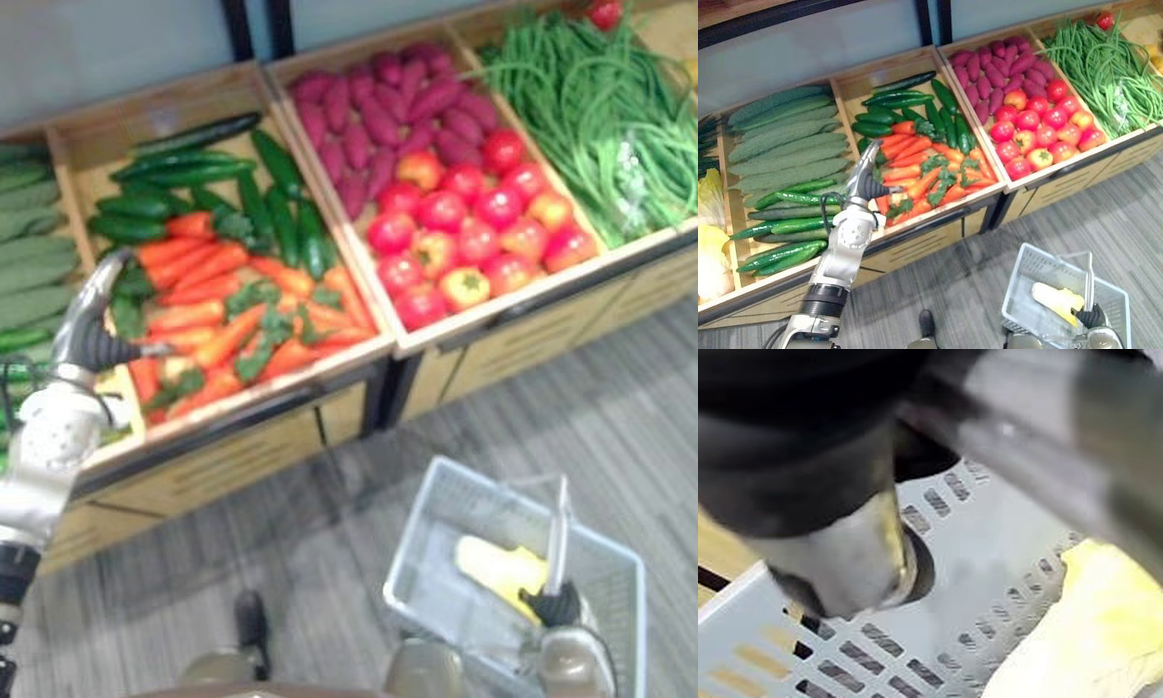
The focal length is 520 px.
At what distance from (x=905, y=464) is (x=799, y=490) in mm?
27

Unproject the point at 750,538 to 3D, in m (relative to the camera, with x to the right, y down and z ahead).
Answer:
(-0.028, 0.002, 0.090)

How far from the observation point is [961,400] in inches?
3.04

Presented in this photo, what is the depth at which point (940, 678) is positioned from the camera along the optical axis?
32.9 centimetres

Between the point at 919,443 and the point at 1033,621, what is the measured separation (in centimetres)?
25.9

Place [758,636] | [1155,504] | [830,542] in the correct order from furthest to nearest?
[758,636]
[830,542]
[1155,504]

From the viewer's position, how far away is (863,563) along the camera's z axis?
99 millimetres

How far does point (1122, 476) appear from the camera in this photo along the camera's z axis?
0.216ft

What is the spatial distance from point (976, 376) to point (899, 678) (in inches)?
10.70

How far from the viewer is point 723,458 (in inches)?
2.78

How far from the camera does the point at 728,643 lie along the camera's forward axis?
0.890ft

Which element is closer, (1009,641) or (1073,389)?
(1073,389)

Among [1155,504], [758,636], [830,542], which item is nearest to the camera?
[1155,504]

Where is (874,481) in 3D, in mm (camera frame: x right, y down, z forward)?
(-8, -6, 81)

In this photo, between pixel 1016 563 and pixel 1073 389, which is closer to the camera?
pixel 1073 389

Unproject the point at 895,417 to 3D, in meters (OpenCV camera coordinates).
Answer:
(-0.005, -0.016, 0.077)

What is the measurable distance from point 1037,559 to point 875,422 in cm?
25.7

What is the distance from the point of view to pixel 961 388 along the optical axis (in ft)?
0.251

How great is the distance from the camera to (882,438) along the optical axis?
0.249ft

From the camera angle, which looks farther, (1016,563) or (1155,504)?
(1016,563)

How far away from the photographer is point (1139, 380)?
66 millimetres

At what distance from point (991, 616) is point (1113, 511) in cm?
26.2
